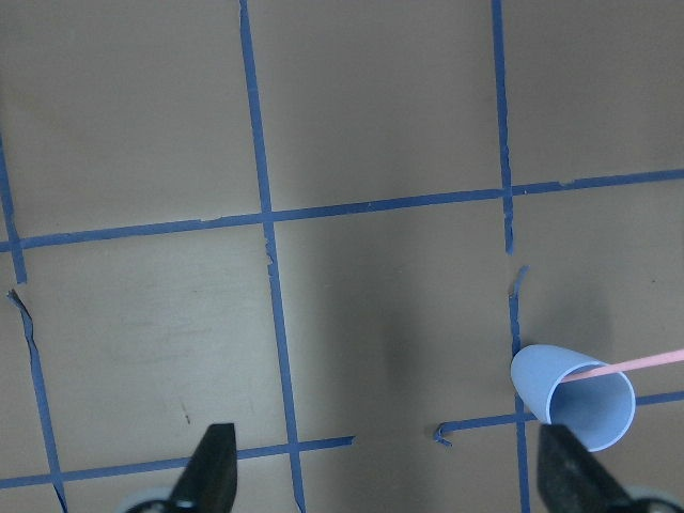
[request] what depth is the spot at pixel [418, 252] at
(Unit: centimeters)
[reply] 49.6 cm
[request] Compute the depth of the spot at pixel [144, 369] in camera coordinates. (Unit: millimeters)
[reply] 490 mm
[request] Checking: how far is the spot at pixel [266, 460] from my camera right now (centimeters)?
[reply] 50.8 cm
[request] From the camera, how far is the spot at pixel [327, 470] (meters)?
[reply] 0.514 m
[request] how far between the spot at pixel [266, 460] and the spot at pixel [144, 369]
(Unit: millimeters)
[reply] 154 mm
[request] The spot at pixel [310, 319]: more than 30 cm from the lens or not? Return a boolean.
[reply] true
